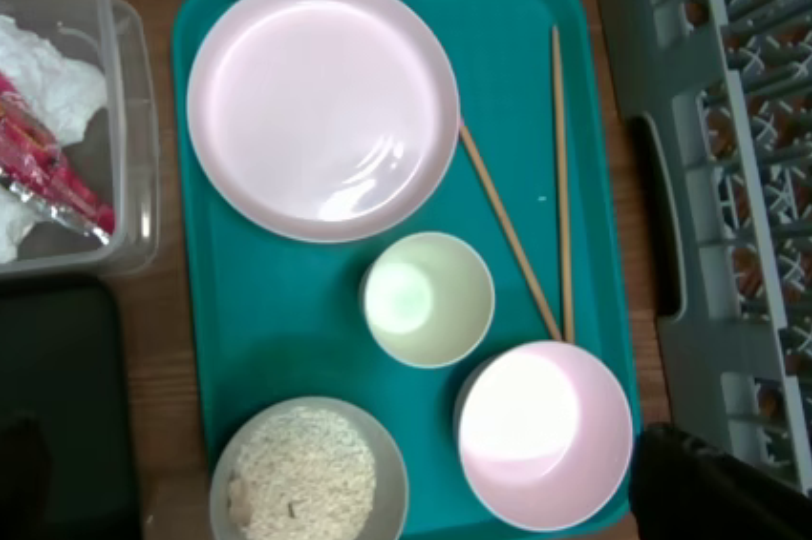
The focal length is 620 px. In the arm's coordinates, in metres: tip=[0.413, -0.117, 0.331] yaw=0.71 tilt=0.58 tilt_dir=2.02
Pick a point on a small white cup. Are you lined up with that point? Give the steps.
Small white cup: at (428, 289)
Spot straight below the gripper: (259, 325)
Offset right in the picture ≈ 0.114 m
Offset up in the picture ≈ 0.026 m
Picture right, in the arm's axes = (cos(yaw), sin(yaw)) = (cos(0.71), sin(0.71)) = (0.758, 0.652)
Picture up, in the arm's axes = (-sin(yaw), cos(yaw)) = (-0.652, 0.758)
Move = offset right * picture right + offset up * picture up = 0.114 * (0.758, 0.652) + 0.026 * (-0.652, 0.758) = (0.069, 0.094) m
Target = tip + move = (0.413, -0.117) + (0.069, 0.094) = (0.482, -0.023) m
Distance to move = sqrt(0.069^2 + 0.094^2) = 0.117 m
Lined up (within 0.02 m)? 0.117 >= 0.02, so no
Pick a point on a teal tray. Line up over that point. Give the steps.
Teal tray: at (289, 348)
Spot straight below the gripper: (259, 325)
Offset right in the picture ≈ 0.020 m
Offset up in the picture ≈ -0.015 m
Picture right, in the arm's axes = (cos(yaw), sin(yaw)) = (cos(0.71), sin(0.71)) = (0.758, 0.652)
Picture up, in the arm's axes = (-sin(yaw), cos(yaw)) = (-0.652, 0.758)
Move = offset right * picture right + offset up * picture up = 0.020 * (0.758, 0.652) + (-0.015) * (-0.652, 0.758) = (0.025, 0.002) m
Target = tip + move = (0.413, -0.117) + (0.025, 0.002) = (0.438, -0.115) m
Distance to move = sqrt(0.025^2 + 0.002^2) = 0.025 m
Lined up before moving (within 0.02 m)? 0.025 >= 0.02, so no
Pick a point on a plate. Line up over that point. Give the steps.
Plate: at (323, 102)
Spot straight below the gripper: (259, 325)
Offset right in the picture ≈ 0.041 m
Offset up in the picture ≈ 0.155 m
Picture right, in the arm's axes = (cos(yaw), sin(yaw)) = (cos(0.71), sin(0.71)) = (0.758, 0.652)
Picture up, in the arm's axes = (-sin(yaw), cos(yaw)) = (-0.652, 0.758)
Move = offset right * picture right + offset up * picture up = 0.041 * (0.758, 0.652) + 0.155 * (-0.652, 0.758) = (-0.070, 0.144) m
Target = tip + move = (0.413, -0.117) + (-0.070, 0.144) = (0.343, 0.027) m
Distance to move = sqrt((-0.070)^2 + 0.144^2) = 0.160 m
Lined up before moving (within 0.02 m)? 0.160 >= 0.02, so no
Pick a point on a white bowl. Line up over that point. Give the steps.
White bowl: at (543, 409)
Spot straight below the gripper: (259, 325)
Offset right in the picture ≈ 0.201 m
Offset up in the picture ≈ -0.059 m
Picture right, in the arm's axes = (cos(yaw), sin(yaw)) = (cos(0.71), sin(0.71)) = (0.758, 0.652)
Picture up, in the arm's axes = (-sin(yaw), cos(yaw)) = (-0.652, 0.758)
Move = offset right * picture right + offset up * picture up = 0.201 * (0.758, 0.652) + (-0.059) * (-0.652, 0.758) = (0.191, 0.086) m
Target = tip + move = (0.413, -0.117) + (0.191, 0.086) = (0.604, -0.031) m
Distance to move = sqrt(0.191^2 + 0.086^2) = 0.209 m
Lined up before moving (within 0.02 m)? 0.209 >= 0.02, so no
